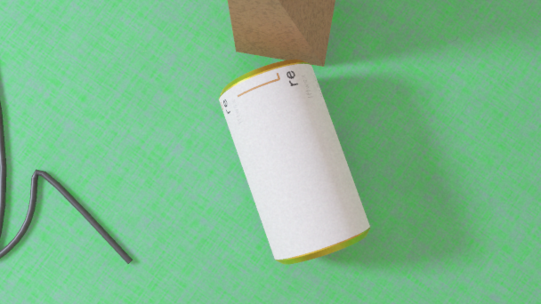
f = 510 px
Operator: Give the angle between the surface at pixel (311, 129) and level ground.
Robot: approx. 27°
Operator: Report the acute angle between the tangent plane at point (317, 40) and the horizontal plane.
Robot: approx. 71°
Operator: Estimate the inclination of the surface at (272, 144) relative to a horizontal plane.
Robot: approx. 19°
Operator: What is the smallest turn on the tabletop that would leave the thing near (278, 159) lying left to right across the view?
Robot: approx. 71°
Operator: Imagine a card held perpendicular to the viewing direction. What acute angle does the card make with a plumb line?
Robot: approx. 84°
